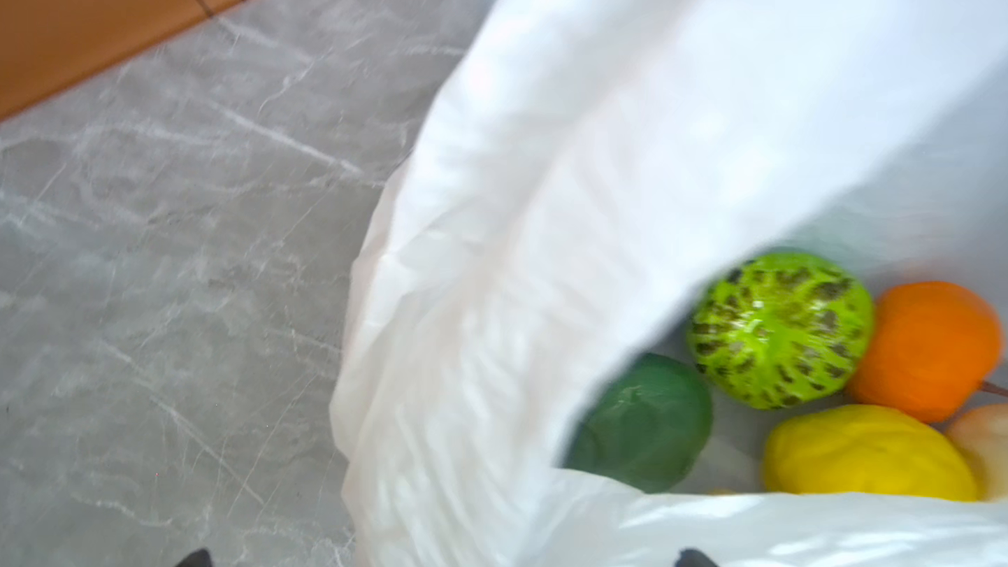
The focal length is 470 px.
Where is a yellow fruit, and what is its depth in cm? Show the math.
Location: (851, 447)
Edge pixels: (870, 492), (874, 406)
Apparent span = sqrt((874 - 870)^2 + (492 - 406)^2) = 86 px
Real span ≈ 3.6 cm
Distance = focal length * real span / apparent span = 470 * 3.6 / 86 = 19.7 cm
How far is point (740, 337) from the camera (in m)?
0.217
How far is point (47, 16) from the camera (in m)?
0.428
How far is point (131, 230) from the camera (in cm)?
38.7
